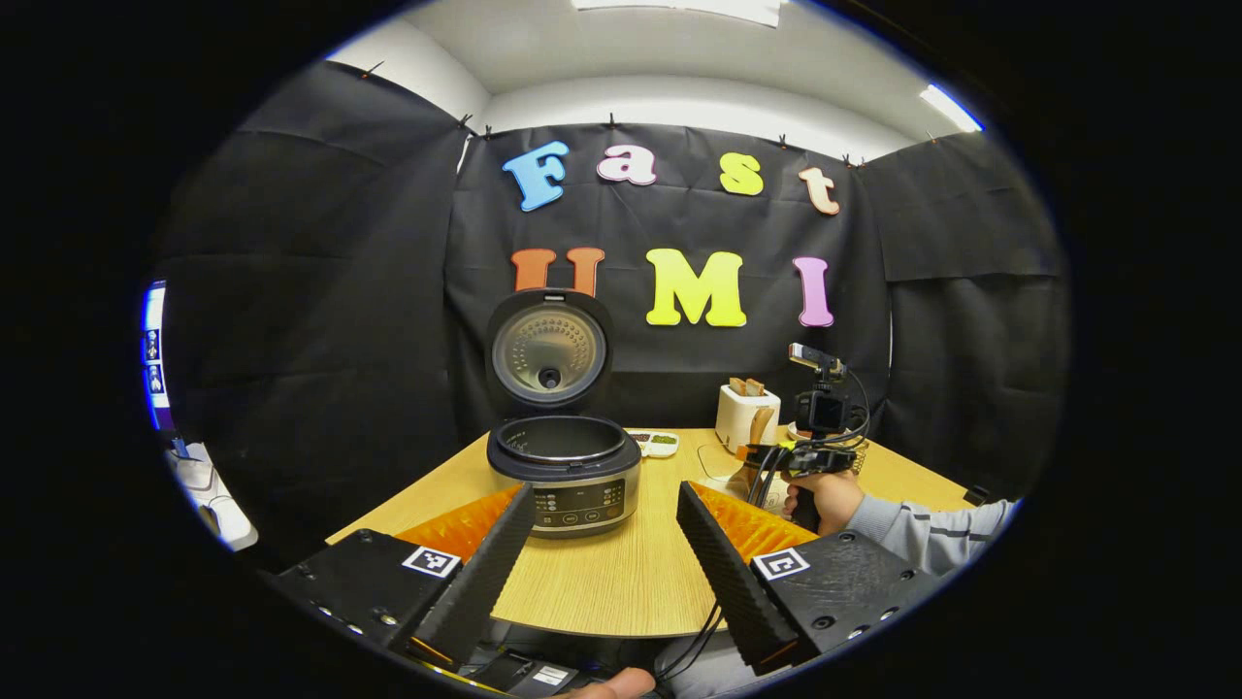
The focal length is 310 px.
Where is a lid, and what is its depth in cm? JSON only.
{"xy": [549, 357], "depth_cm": 53.6}
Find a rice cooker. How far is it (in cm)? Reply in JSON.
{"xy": [584, 491], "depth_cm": 35.7}
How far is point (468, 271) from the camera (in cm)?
96.0
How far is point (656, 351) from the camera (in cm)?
98.3
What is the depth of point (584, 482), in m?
0.355
